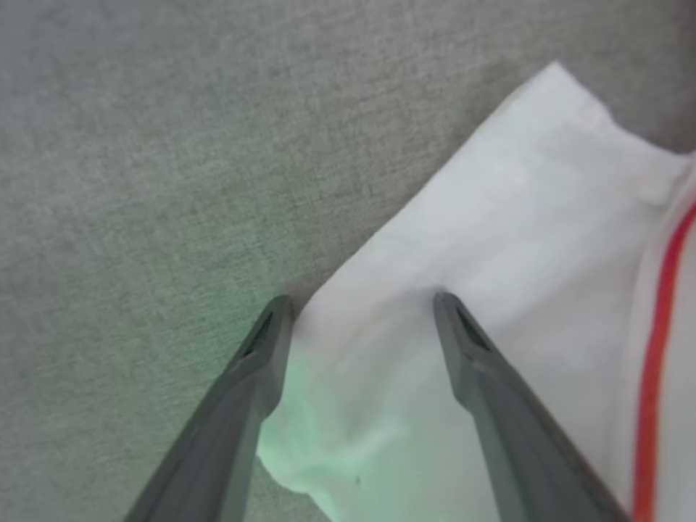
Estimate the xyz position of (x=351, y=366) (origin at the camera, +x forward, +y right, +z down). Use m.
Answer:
(0.108, 0.001, 0.032)

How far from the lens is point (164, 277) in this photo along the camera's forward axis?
0.10 m

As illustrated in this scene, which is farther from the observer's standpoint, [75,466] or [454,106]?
[75,466]

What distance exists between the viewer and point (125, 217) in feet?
0.33

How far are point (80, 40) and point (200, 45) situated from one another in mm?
35

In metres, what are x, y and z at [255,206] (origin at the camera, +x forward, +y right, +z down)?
(0.098, -0.025, -0.015)

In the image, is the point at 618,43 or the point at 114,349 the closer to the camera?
the point at 618,43

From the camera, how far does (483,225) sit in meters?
0.10

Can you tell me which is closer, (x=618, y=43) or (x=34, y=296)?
(x=618, y=43)

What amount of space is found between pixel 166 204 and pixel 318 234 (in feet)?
0.14

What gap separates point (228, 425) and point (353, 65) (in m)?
0.09

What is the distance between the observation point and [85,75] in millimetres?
98

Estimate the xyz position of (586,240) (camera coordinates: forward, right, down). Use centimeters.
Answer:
(9.6, 6.7, -0.6)

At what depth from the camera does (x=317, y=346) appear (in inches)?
4.19

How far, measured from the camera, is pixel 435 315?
9.8 centimetres

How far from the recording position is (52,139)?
3.97 inches

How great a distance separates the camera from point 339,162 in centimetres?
9.4

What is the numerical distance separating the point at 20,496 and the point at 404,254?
152mm

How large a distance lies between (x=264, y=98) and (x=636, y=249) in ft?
0.37

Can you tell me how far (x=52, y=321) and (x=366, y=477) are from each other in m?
0.11

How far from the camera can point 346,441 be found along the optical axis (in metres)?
0.11
